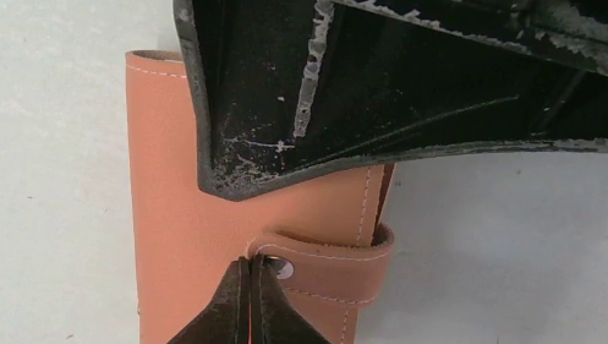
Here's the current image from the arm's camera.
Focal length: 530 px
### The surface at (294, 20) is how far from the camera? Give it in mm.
94 mm

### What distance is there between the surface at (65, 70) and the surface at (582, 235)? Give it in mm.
184 mm

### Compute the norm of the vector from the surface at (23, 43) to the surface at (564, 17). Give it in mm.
143 mm

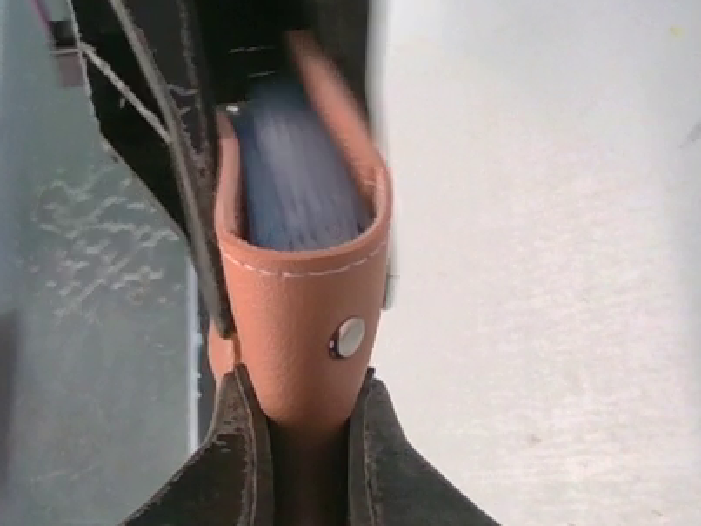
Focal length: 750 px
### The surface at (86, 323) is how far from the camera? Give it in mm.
566 mm

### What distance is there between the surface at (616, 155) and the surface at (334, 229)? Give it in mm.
231 mm

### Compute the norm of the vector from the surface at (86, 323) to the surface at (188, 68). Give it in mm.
470 mm

